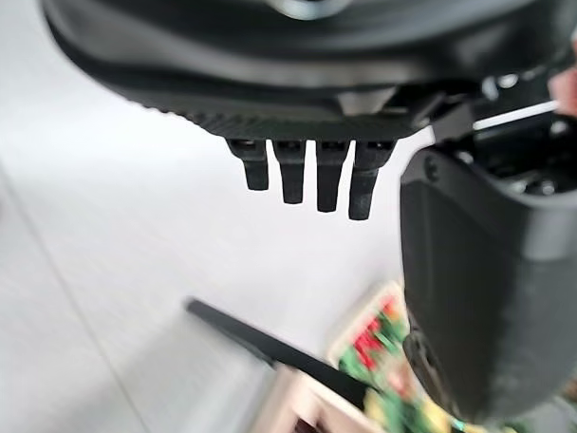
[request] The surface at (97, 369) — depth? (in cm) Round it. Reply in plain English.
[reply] The z-distance from the camera to the surface at (97, 369) is 49 cm.
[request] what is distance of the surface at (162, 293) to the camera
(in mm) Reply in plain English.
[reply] The estimated depth of the surface at (162, 293) from the camera is 563 mm.
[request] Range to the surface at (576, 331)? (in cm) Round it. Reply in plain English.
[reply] In this image, the depth of the surface at (576, 331) is roughly 6 cm.
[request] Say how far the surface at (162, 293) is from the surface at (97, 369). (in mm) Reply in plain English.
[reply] Straight-line distance, the surface at (162, 293) to the surface at (97, 369): 151 mm.
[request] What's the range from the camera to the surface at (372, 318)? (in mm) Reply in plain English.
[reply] From where the picture was taken, the surface at (372, 318) is about 1007 mm away.
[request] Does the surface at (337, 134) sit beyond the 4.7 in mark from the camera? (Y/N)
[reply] N.
